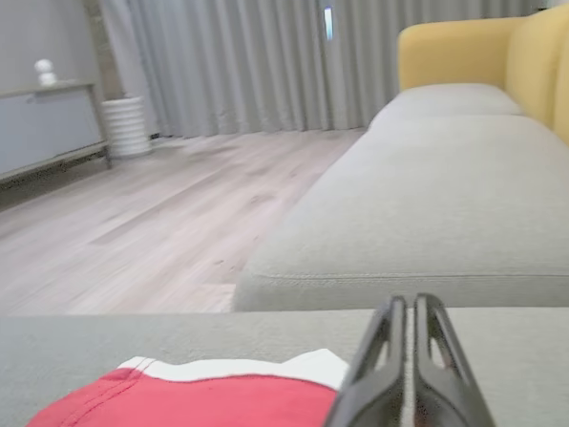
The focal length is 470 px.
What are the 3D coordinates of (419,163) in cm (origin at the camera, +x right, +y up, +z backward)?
(23.9, 9.1, -83.1)

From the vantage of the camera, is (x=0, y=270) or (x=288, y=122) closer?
(x=0, y=270)

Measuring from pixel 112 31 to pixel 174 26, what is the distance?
1.352ft

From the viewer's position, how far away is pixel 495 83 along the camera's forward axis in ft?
7.87

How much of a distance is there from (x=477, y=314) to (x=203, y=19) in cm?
377.3

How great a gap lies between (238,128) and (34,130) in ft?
5.13

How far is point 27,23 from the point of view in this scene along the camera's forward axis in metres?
3.13

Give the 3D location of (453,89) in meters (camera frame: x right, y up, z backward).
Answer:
(0.788, 0.592, -2.179)

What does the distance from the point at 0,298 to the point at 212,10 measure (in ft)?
9.14

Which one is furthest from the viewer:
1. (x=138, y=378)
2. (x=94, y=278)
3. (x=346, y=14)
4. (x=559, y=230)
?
(x=346, y=14)

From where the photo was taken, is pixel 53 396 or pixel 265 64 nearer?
pixel 53 396

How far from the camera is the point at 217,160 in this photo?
3.02m

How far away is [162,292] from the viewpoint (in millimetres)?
1370

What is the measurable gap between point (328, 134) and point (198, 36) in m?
1.20

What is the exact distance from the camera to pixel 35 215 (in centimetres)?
234.2

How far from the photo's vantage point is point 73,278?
157.1 cm

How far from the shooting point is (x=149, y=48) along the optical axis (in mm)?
3948

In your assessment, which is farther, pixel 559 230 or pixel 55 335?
pixel 559 230

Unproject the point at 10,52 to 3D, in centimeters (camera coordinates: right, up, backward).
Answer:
(-142.1, 84.5, -301.6)

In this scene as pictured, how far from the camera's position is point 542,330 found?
30.6 cm

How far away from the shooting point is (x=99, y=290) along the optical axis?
4.769ft

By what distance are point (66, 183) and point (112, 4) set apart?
151.6 cm

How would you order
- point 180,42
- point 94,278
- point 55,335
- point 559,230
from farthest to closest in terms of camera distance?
point 180,42 → point 94,278 → point 559,230 → point 55,335
